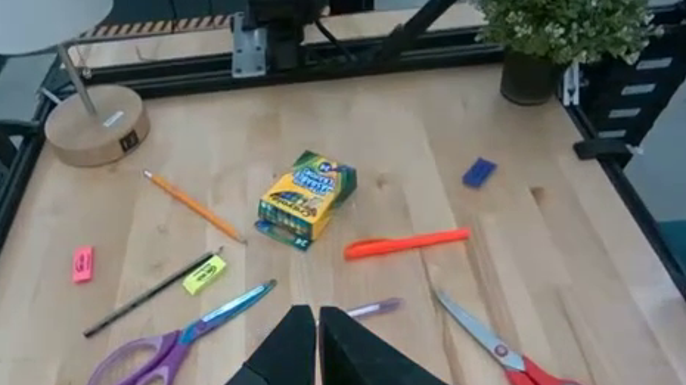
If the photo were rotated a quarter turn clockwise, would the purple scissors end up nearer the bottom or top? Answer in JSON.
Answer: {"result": "top"}
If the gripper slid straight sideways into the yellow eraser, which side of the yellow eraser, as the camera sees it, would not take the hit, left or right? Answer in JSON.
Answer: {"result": "left"}
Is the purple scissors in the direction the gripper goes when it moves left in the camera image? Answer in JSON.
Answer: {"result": "yes"}
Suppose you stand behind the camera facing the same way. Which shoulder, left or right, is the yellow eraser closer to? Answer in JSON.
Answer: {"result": "left"}
